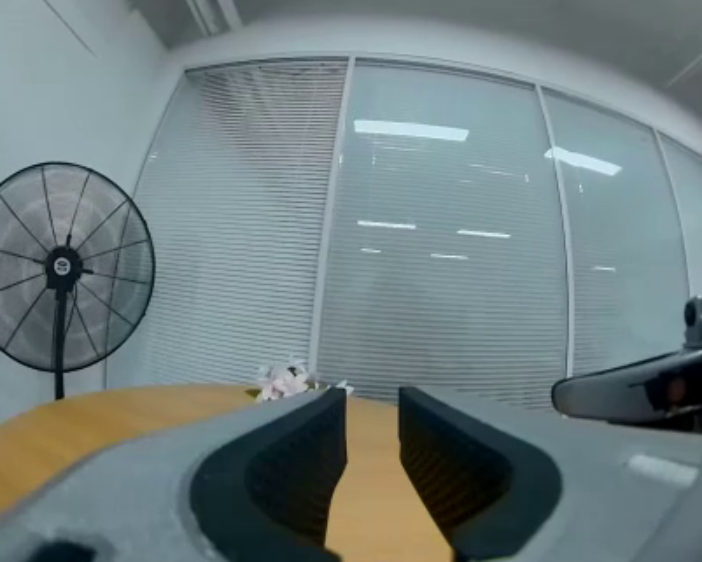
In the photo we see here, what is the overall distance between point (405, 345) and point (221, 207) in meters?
1.028

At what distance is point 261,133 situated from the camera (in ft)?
3.938

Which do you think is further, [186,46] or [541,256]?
[186,46]

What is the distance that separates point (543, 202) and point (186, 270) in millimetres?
1746

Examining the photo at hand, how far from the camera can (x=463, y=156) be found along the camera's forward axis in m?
1.125

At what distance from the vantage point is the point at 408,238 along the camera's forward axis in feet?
3.559

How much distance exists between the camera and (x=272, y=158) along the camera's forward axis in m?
1.176

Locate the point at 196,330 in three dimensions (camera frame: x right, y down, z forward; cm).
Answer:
(-67.7, 22.2, 108.6)

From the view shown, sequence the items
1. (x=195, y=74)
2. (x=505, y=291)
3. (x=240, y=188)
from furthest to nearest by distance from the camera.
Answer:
1. (x=195, y=74)
2. (x=240, y=188)
3. (x=505, y=291)

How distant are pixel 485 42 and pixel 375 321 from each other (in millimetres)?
1924

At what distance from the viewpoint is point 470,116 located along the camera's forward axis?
1.156m

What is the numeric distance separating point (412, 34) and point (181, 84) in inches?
60.54

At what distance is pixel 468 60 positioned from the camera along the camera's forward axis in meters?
1.205

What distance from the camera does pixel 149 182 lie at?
3.945 ft

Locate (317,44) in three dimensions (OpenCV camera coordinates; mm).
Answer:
(-235, -1449, 1269)

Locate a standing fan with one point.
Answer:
(58, 270)

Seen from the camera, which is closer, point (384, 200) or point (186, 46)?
point (384, 200)

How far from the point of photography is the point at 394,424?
0.673m
